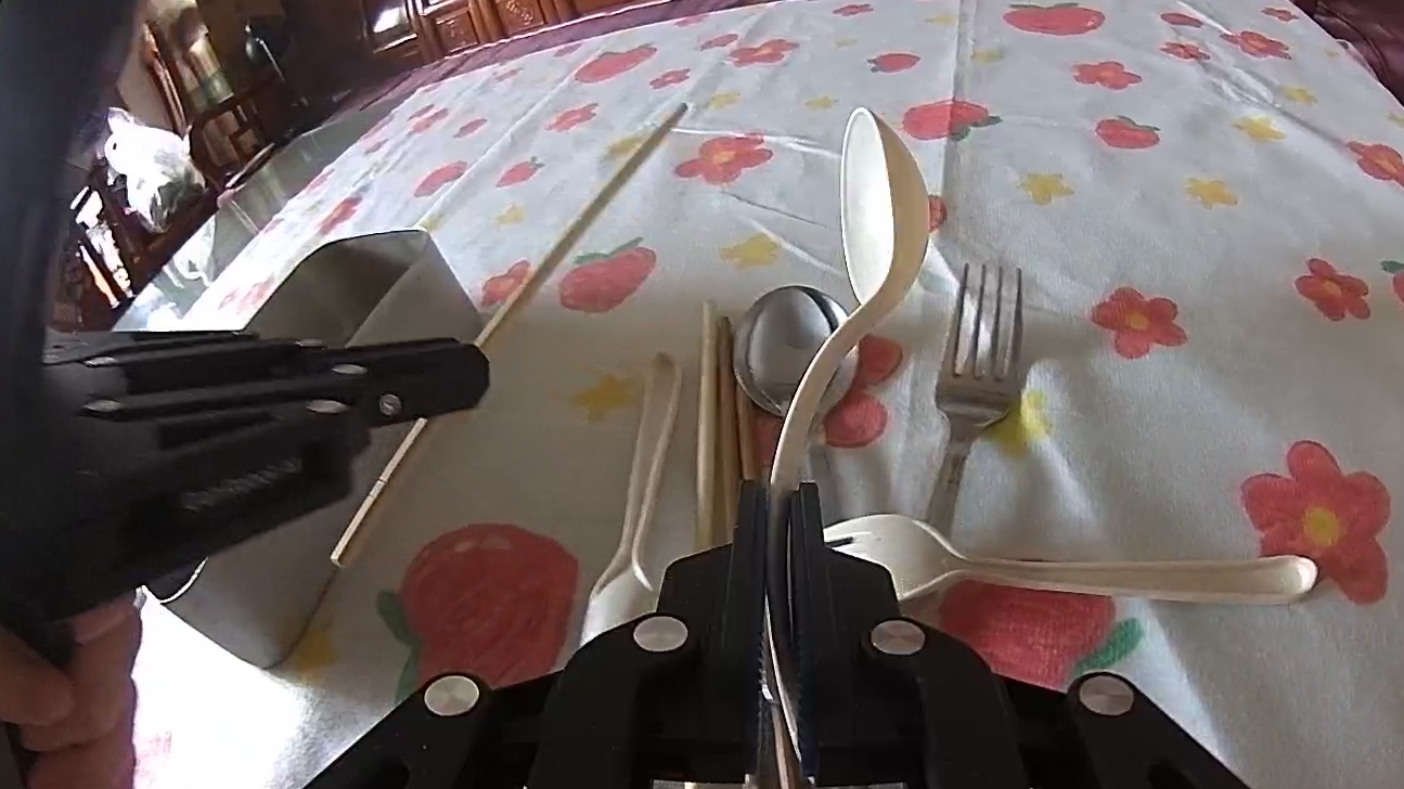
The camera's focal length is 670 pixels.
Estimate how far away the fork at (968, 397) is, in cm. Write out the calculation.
Actual size ≈ 2.6 cm
Edge pixels: (936, 390), (1013, 408)
Size in pixels = sqrt((1013 - 936)^2 + (408 - 390)^2) = 79 px
Distance from the camera = focal length * actual size / size in pixels = 670 * 2.6 / 79 = 22.1 cm
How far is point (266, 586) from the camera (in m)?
0.179
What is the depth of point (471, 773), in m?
0.051
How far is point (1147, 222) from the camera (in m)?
0.250
